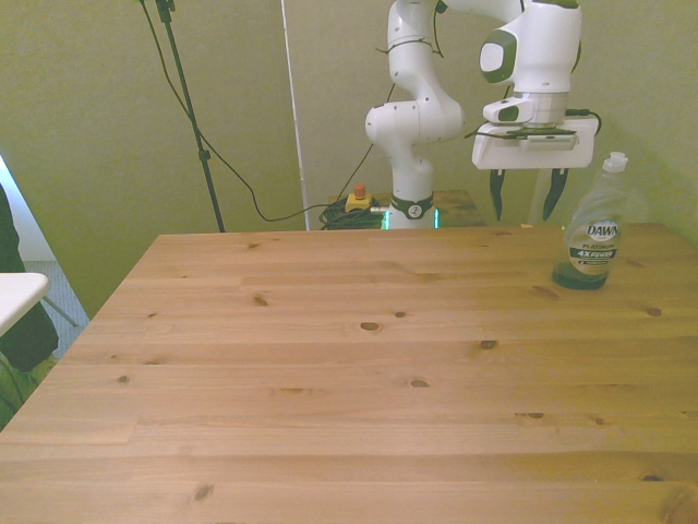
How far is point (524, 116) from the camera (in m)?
0.680
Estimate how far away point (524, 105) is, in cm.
67.4
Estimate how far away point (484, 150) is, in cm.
72.5
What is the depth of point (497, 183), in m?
0.757
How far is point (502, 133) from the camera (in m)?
0.712
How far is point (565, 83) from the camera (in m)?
0.655
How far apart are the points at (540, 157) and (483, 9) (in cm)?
34.4
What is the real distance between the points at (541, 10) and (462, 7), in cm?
25.7
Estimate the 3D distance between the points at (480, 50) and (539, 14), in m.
0.127
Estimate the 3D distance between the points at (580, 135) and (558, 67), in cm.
12.7
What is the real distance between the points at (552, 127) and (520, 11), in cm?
26.9
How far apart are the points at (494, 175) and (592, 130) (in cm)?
16.6
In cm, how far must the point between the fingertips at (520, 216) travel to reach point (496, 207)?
5.4
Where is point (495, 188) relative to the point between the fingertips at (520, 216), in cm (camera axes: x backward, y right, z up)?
3.1, -5.8, 4.7
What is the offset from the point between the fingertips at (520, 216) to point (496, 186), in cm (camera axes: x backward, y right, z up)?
3.3, -5.6, 5.1
